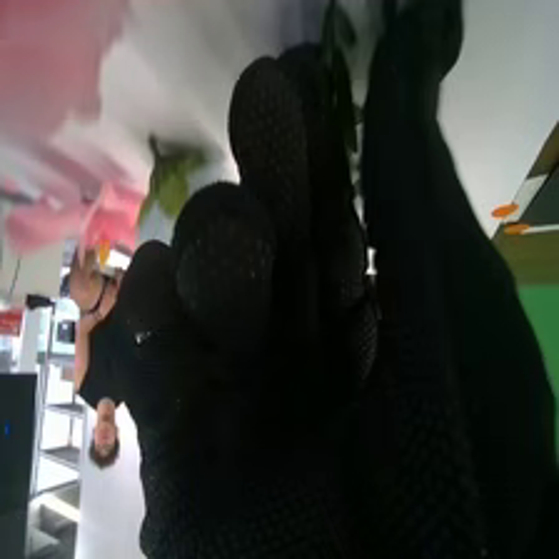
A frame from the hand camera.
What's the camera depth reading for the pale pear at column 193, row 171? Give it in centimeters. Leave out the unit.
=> not in the image
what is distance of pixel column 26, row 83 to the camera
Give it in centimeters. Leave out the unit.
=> 11.5
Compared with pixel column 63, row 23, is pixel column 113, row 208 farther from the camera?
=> yes
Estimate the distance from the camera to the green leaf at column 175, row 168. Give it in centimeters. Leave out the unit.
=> 13.6
